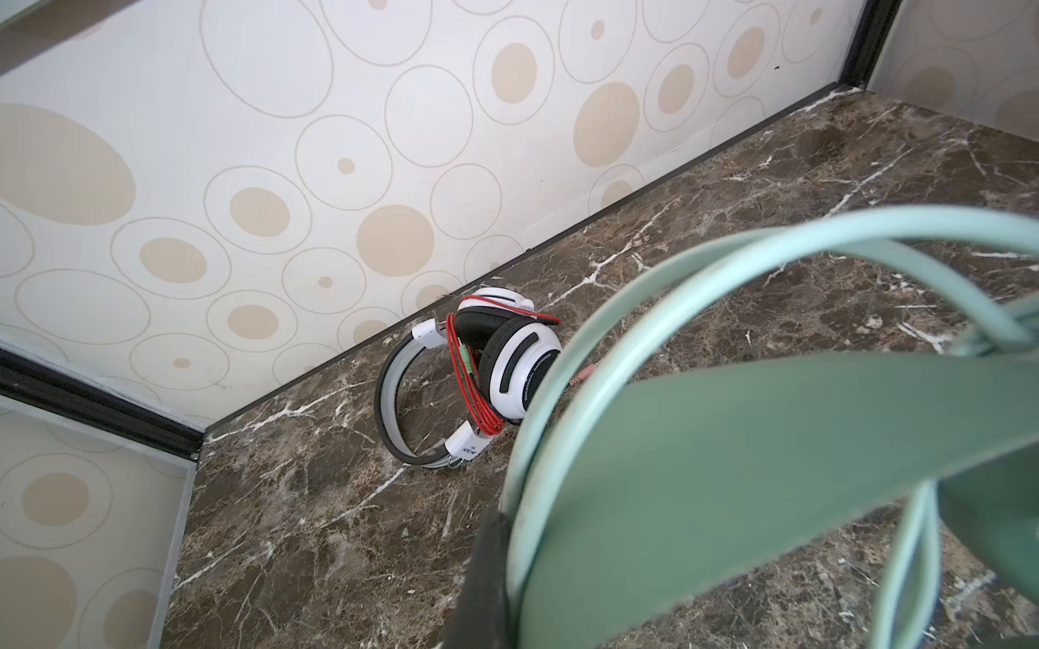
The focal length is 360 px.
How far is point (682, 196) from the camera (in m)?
0.528
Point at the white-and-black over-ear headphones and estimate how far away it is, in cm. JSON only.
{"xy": [495, 325], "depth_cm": 38.2}
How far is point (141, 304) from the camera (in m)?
0.436
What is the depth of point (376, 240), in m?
0.497
